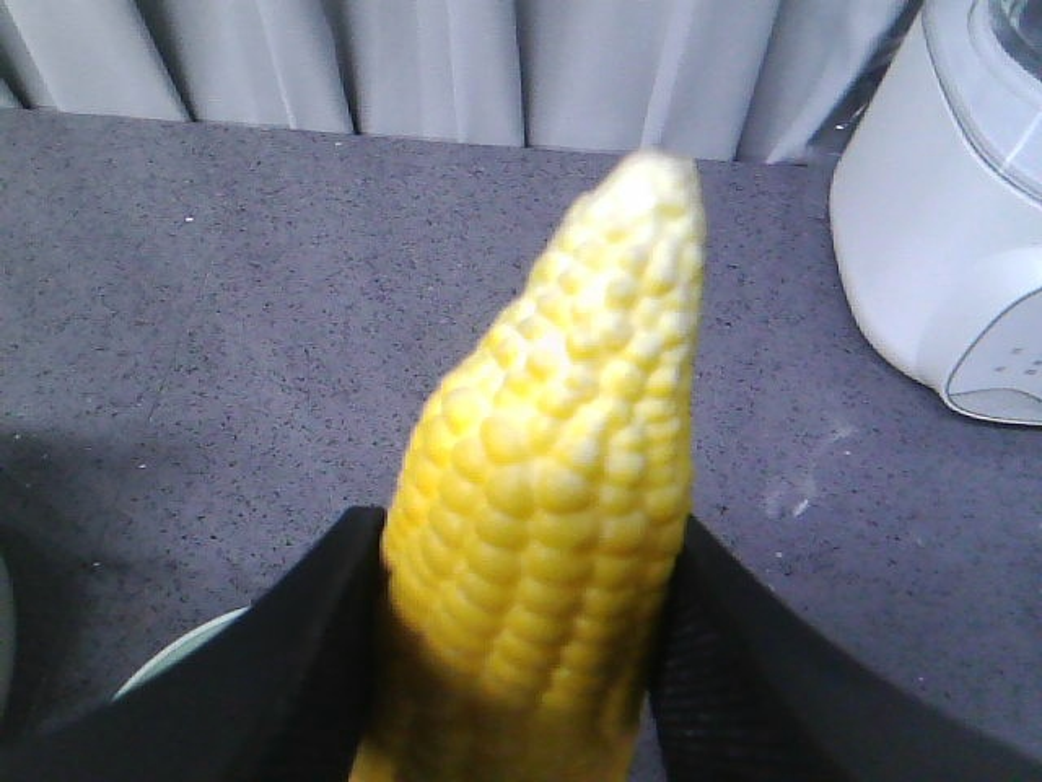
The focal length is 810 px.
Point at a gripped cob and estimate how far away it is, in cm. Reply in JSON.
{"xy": [541, 505], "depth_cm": 9.5}
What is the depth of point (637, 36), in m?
0.529
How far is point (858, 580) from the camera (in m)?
0.429
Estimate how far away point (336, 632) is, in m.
0.086
